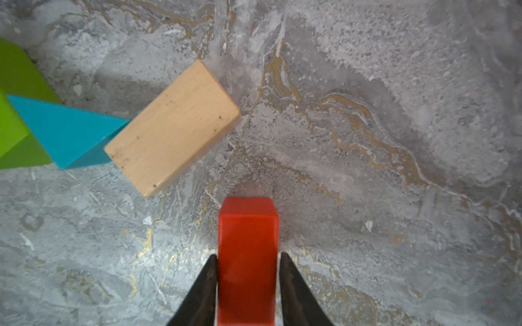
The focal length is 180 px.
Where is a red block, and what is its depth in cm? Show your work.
Position in the image: (249, 218)
Opposite edges: (218, 261), (276, 262)
Apparent size = √((276 - 218)² + (262 - 261)²) = 58 px
True size ≈ 2.6 cm
Depth = focal length × true size / apparent size = 180 × 2.6 / 58 = 8.1 cm
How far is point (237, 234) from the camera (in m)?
0.08
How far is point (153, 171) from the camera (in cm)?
8.7
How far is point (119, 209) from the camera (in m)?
0.12
